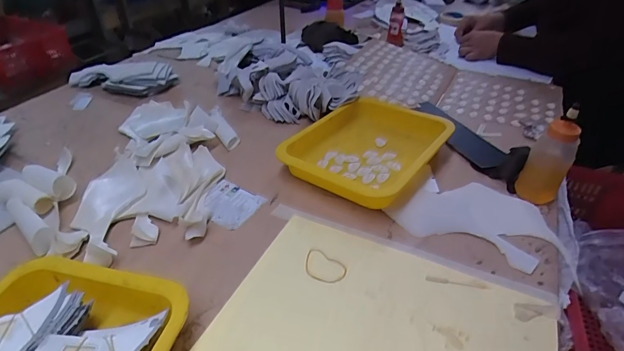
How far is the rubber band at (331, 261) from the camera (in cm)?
44.7
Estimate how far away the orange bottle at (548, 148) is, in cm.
50.9
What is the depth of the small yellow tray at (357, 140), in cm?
60.5
